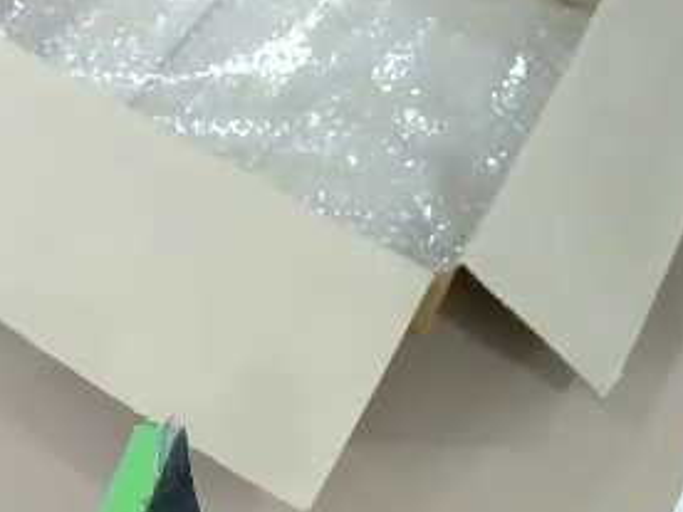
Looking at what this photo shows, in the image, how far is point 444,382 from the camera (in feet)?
1.585

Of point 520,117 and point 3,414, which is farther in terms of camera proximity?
point 520,117

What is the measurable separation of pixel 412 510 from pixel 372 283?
0.136 m

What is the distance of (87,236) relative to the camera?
1.415ft

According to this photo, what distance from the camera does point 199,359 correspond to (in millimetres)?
421

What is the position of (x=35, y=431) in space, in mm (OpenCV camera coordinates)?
(-168, 97, 468)

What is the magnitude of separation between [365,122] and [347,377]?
181 mm

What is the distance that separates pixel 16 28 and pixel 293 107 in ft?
0.623

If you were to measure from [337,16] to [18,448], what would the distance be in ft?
1.064

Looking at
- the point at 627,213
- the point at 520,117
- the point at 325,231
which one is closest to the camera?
the point at 325,231

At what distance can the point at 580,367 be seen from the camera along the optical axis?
428 millimetres

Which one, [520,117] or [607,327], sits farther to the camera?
[520,117]

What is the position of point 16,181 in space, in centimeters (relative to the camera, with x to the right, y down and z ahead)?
(-16.7, -3.6, 43.9)

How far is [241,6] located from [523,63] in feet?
0.602

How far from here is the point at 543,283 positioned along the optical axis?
41.3 cm

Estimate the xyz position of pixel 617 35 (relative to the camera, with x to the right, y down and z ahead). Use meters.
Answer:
(0.144, -0.115, 0.446)

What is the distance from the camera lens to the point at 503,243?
1.315ft

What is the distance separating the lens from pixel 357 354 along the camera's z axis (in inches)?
15.96

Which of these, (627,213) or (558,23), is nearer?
(627,213)

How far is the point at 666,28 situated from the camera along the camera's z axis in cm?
47.0

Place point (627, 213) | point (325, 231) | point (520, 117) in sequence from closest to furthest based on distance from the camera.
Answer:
point (325, 231)
point (627, 213)
point (520, 117)

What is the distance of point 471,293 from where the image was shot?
1.645ft

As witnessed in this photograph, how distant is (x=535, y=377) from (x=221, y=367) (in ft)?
0.577
